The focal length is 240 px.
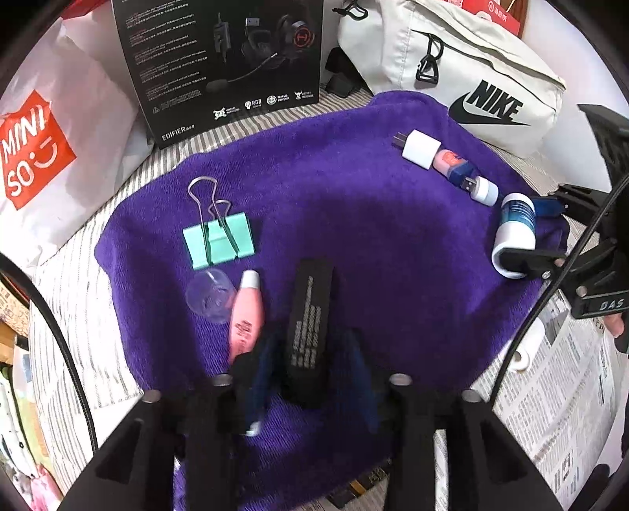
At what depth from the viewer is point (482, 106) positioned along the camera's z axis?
0.189 m

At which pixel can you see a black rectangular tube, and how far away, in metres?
(309, 317), 0.121 metres

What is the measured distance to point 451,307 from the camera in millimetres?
134

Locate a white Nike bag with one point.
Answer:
(464,67)

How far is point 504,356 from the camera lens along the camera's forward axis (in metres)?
0.121

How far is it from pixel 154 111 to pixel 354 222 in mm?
237

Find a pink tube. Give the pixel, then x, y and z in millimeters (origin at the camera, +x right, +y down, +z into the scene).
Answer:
(245, 313), at (-34, 21, 121)

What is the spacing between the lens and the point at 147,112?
16.6 cm

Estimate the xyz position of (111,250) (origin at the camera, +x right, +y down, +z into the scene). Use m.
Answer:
(-0.130, -0.015, 0.117)

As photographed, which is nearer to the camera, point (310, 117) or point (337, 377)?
point (337, 377)

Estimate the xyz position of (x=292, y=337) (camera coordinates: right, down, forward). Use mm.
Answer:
(-9, 32, 116)

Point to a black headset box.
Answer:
(224, 59)

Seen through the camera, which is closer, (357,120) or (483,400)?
(483,400)

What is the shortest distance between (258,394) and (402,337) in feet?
0.283

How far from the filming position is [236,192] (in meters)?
0.169

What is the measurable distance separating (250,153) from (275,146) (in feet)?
0.067

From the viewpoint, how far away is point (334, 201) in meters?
0.169

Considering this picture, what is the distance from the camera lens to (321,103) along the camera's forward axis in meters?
0.261

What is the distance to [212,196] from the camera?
0.159 m

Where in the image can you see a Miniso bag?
(47,156)

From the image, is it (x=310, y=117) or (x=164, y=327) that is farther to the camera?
(x=310, y=117)

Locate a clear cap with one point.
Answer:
(210,294)

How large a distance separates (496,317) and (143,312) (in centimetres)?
21.2
